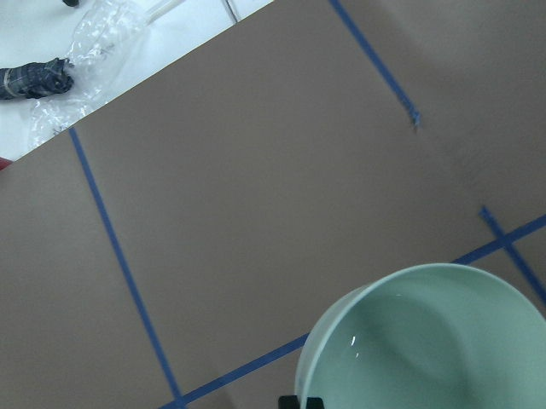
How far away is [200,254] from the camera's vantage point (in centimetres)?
48.0

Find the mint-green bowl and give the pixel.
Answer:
(426, 342)

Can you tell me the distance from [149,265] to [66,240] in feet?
0.426

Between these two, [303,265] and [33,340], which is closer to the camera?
[303,265]

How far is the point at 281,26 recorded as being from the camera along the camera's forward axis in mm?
509

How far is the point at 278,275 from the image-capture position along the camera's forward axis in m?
0.453

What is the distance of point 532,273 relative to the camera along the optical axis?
39.2cm

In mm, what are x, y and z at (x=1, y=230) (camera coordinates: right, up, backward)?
(-385, -34, -559)

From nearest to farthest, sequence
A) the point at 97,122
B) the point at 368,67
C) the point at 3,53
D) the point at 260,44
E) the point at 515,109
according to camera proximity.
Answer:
the point at 515,109 → the point at 368,67 → the point at 260,44 → the point at 97,122 → the point at 3,53

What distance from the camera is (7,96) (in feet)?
2.310

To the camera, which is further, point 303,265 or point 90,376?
point 90,376

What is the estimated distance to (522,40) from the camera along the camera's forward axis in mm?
434

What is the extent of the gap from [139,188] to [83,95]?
0.274 metres

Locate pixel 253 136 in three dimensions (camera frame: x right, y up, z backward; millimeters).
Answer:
(-24, 87, -491)

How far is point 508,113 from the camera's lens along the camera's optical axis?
42.4cm

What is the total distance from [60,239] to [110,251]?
80 millimetres

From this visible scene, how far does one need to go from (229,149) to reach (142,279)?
194 millimetres

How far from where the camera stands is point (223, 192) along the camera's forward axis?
48.7cm
